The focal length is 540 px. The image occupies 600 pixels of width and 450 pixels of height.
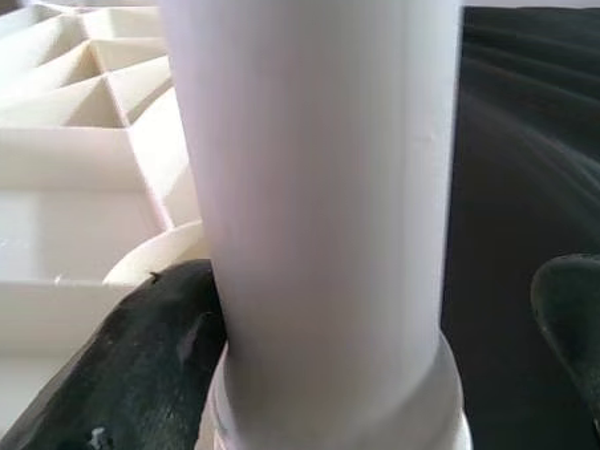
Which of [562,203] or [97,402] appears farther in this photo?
[562,203]

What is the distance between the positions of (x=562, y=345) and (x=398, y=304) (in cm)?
3.3

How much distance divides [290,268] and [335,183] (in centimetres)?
1.4

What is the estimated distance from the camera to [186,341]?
76 millimetres

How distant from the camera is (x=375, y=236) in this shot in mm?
65

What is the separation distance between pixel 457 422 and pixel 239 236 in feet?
0.171

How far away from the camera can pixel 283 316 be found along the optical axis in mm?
75

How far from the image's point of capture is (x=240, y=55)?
0.060 metres

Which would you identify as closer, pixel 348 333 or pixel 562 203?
pixel 348 333

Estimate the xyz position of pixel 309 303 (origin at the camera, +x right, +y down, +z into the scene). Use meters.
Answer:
(0.001, 0.011, 0.072)

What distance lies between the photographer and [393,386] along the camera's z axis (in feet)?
0.262

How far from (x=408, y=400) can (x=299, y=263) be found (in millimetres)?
31

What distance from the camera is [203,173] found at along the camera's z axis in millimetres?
73

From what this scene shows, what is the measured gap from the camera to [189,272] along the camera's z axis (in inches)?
3.46

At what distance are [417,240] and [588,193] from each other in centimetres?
27.5

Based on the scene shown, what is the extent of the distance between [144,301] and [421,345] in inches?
1.63

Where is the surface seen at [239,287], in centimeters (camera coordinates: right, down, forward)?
(-0.9, 0.9, 7.8)

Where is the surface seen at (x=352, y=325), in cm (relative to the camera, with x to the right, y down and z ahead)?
(0.7, 1.4, 7.3)

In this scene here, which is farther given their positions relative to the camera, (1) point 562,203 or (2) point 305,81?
(1) point 562,203

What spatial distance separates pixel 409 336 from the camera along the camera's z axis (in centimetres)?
7.7

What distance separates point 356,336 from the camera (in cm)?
7.4
